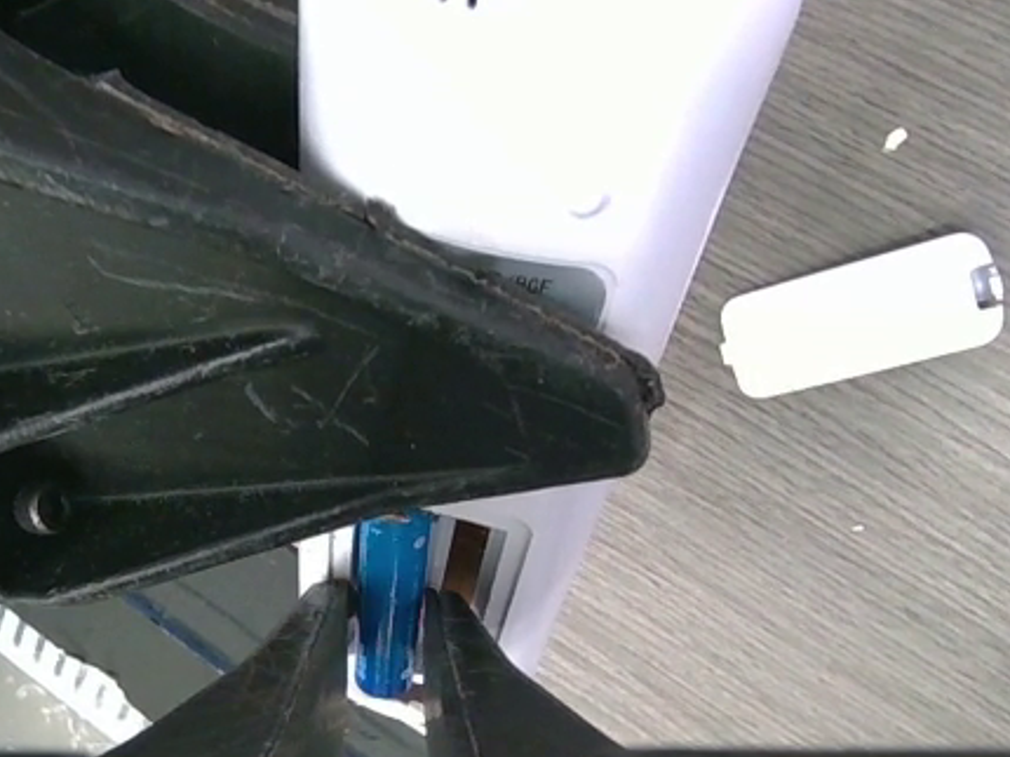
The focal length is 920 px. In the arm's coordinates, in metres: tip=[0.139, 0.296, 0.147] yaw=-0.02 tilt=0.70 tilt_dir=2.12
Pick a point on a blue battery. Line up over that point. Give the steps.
Blue battery: at (391, 541)
Spot straight below the gripper: (380, 606)
Gap right in the image ~ 0.009 m
Gap up in the image ~ 0.017 m
Image right, in the arm's axes = (cos(yaw), sin(yaw)) = (cos(-0.02), sin(-0.02)) = (1.000, -0.020)
Image up, in the arm's axes = (-sin(yaw), cos(yaw)) = (0.020, 1.000)
Move = gap right * image right + gap up * image up = 0.009 * (1.000, -0.020) + 0.017 * (0.020, 1.000) = (0.009, 0.017) m
Goal = tip + move = (0.139, 0.296) + (0.009, 0.017) = (0.148, 0.313) m
Length of the move = sqrt(0.009**2 + 0.017**2) = 0.019 m
Lined up already (within 0.02 m)? 0.019 < 0.02, so yes
